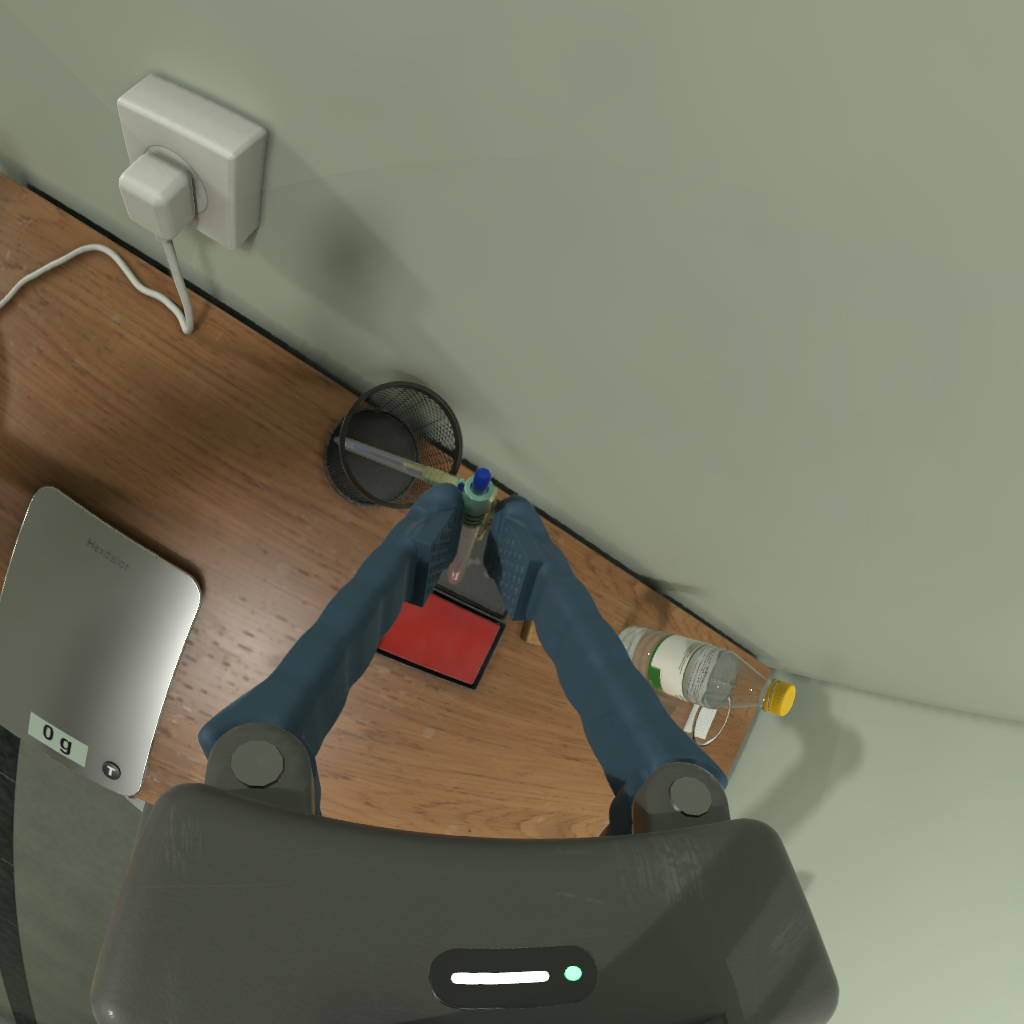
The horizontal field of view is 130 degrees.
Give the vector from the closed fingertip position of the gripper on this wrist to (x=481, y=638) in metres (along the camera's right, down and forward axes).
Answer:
(-0.013, 0.110, 0.224)

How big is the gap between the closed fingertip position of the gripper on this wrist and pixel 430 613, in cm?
22.1

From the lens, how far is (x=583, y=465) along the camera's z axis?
1.077 ft

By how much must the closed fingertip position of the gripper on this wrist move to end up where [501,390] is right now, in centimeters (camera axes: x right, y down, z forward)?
(0.8, -8.2, 10.0)

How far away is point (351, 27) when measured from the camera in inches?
2.89

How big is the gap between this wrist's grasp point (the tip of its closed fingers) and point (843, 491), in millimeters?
190

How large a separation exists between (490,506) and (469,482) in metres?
0.011

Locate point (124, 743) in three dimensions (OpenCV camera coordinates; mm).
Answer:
(-311, 186, 231)

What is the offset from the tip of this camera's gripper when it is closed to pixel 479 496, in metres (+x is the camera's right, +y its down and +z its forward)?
(0.003, -0.011, -0.020)

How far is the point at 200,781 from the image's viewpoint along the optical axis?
0.276 metres

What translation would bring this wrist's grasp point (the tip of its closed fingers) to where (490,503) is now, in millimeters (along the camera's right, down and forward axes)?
(7, -8, -18)

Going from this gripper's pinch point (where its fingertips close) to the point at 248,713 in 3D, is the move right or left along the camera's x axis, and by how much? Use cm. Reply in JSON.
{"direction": "left", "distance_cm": 3.3}

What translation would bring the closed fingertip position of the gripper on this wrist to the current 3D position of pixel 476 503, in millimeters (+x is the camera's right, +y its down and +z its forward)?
(2, -8, -19)

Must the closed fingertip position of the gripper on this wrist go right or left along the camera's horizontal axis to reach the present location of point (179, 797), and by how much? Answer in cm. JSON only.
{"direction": "left", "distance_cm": 2.9}

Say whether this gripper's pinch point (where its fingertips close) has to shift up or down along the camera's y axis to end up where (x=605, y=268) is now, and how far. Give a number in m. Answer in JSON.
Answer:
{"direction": "up", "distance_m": 0.095}

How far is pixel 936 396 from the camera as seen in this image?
0.355ft

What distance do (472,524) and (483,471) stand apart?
35mm

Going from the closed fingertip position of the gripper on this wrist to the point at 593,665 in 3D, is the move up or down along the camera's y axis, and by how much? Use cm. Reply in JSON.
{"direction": "down", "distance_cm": 3.3}

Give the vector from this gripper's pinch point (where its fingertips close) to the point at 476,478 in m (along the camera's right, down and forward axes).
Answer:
(0.003, -0.016, -0.029)
